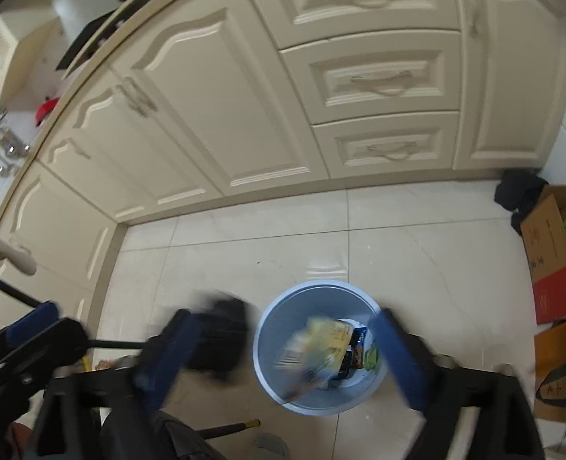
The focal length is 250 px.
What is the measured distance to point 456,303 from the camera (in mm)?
536

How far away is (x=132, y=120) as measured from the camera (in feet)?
1.995

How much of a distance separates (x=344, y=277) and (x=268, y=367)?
0.370 metres

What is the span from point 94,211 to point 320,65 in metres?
1.284

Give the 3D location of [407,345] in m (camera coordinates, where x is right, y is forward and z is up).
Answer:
(0.049, 0.081, -0.044)

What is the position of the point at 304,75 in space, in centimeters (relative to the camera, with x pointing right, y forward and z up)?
(4.9, 48.3, 35.1)

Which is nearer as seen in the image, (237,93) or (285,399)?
(285,399)

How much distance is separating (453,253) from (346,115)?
0.496 m

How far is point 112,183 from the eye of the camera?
2.937 ft

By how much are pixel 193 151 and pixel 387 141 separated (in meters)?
0.584

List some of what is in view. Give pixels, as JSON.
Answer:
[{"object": "carton", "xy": [321, 349]}]

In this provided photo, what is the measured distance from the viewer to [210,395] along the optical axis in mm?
642

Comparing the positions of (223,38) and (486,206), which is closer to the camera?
(223,38)

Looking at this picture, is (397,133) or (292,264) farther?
(292,264)

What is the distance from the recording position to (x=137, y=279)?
40.95 inches

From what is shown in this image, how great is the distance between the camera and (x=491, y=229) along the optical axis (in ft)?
1.910

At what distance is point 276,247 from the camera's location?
84.4 centimetres

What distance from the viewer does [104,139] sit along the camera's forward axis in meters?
0.665
